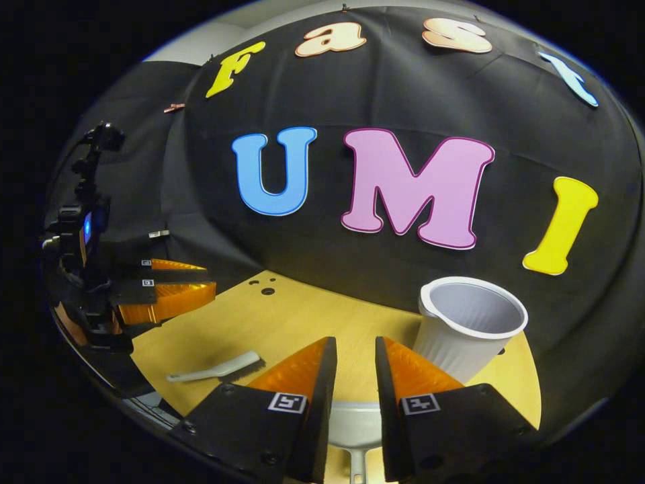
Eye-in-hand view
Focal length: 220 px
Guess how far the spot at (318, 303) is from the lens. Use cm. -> Around 67.6 cm
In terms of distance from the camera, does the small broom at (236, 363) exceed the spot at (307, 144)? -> No
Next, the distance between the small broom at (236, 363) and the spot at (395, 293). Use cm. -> Around 48.3 cm
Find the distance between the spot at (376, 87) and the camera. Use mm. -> Around 326 mm
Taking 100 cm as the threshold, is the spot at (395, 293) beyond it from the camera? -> No
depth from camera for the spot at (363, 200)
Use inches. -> Around 19.3 in
